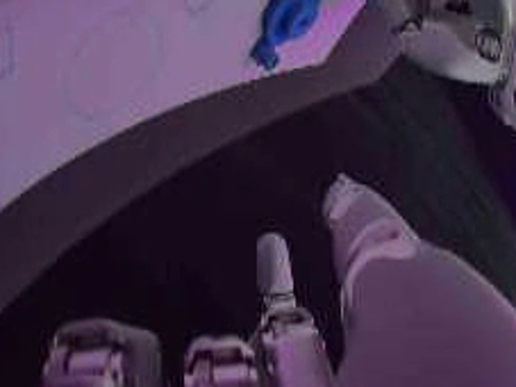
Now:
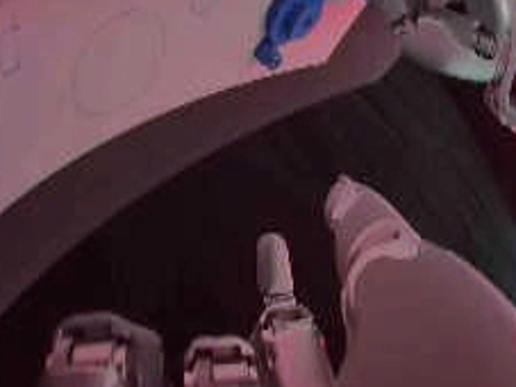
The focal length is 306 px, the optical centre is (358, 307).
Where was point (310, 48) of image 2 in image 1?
[308, 49]
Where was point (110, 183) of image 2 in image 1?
[107, 183]
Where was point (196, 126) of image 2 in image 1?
[194, 126]
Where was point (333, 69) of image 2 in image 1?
[331, 69]
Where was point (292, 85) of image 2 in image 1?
[290, 85]
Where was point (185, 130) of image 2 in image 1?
[182, 131]
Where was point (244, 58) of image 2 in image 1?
[241, 58]
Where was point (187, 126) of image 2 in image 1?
[184, 126]
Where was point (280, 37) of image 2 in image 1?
[277, 37]
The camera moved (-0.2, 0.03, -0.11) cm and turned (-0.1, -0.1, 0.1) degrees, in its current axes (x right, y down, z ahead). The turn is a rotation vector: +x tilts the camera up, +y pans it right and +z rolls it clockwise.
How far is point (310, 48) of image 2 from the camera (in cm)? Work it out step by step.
Match in image 1: (308, 49)
Lens distortion: too large to triangulate
Depth ~ 31.1 cm
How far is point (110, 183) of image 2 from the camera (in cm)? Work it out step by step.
Match in image 1: (107, 183)
Lens distortion: too large to triangulate
Depth ~ 20.4 cm
